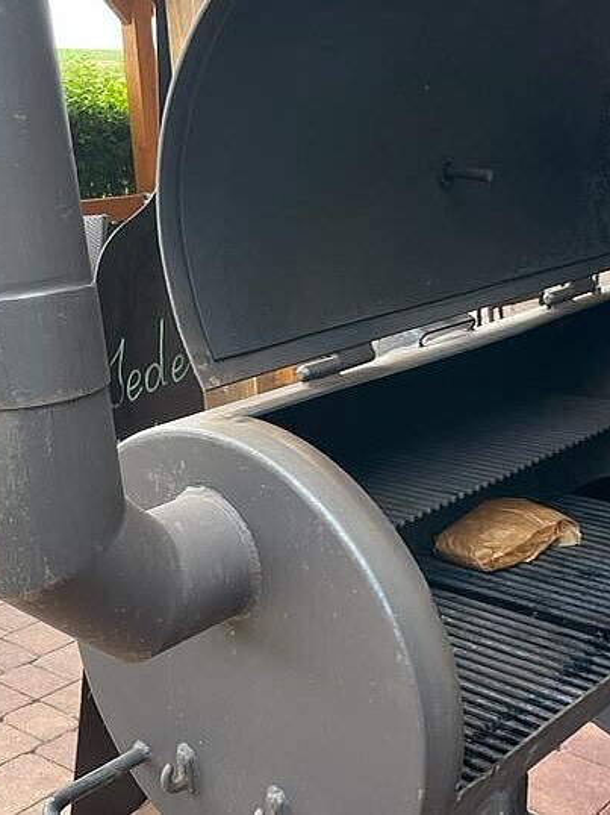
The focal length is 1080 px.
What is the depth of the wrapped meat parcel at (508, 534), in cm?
190.6
